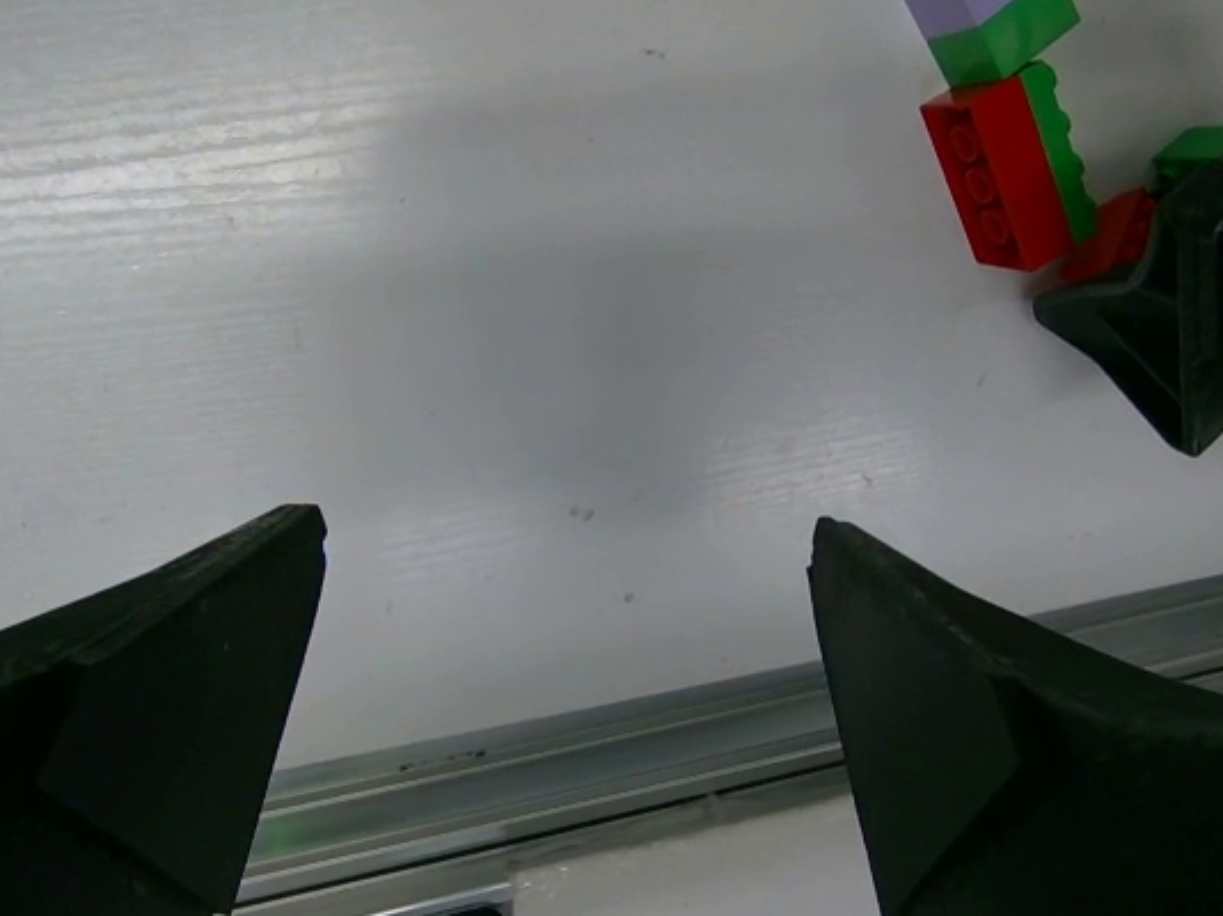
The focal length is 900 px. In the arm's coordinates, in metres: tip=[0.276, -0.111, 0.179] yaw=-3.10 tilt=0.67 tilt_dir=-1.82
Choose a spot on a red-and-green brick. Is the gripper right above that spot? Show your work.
Red-and-green brick: pixel (999, 172)
Where the gripper would land: (475, 364)
Offset right in the image ≈ 0.172 m
Offset up in the image ≈ 0.065 m
Image right, in the arm's axes = (cos(yaw), sin(yaw)) = (cos(-3.10), sin(-3.10)) = (-0.999, -0.042)
Image up, in the arm's axes = (-sin(yaw), cos(yaw)) = (0.042, -0.999)
Move = offset right · image right + offset up · image up = 0.172 · (-0.999, -0.042) + 0.065 · (0.042, -0.999) = (-0.169, -0.072) m
Goal = tip + move = (0.276, -0.111) + (-0.169, -0.072) = (0.107, -0.183) m
Length of the move = √((-0.169)² + (-0.072)²) = 0.184 m
Lined up (within 0.02 m)? 0.184 ≥ 0.02, so no
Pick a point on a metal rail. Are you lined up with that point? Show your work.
Metal rail: pixel (669, 754)
Where the gripper would land: (475, 364)
Offset right in the image ≈ 0.076 m
Offset up in the image ≈ -0.167 m
Image right, in the arm's axes = (cos(yaw), sin(yaw)) = (cos(-3.10), sin(-3.10)) = (-0.999, -0.042)
Image up, in the arm's axes = (-sin(yaw), cos(yaw)) = (0.042, -0.999)
Move = offset right · image right + offset up · image up = 0.076 · (-0.999, -0.042) + (-0.167) · (0.042, -0.999) = (-0.083, 0.164) m
Goal = tip + move = (0.276, -0.111) + (-0.083, 0.164) = (0.193, 0.053) m
Length of the move = √((-0.083)² + 0.164²) = 0.184 m
Lined up (within 0.02 m)? 0.184 ≥ 0.02, so no
